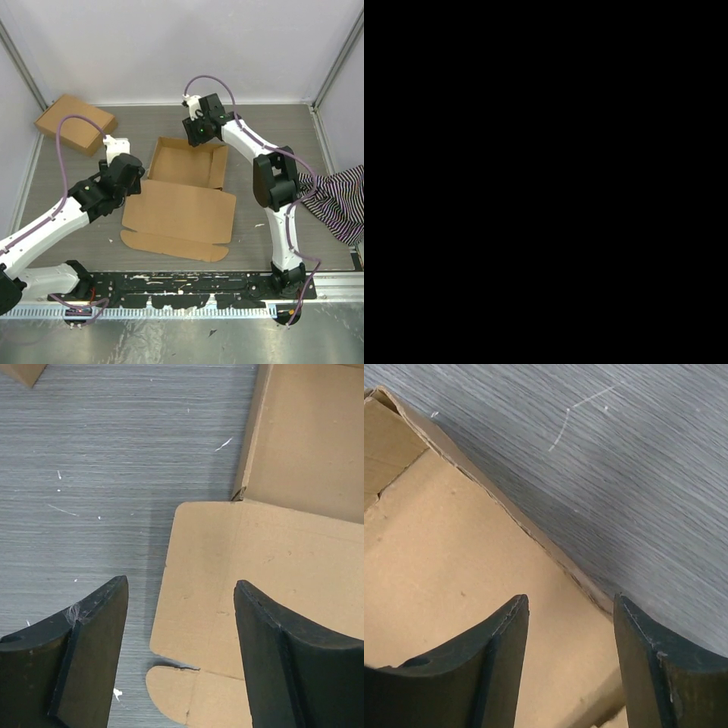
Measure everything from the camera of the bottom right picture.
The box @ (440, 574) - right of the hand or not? no
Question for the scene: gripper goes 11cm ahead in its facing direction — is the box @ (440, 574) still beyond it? no
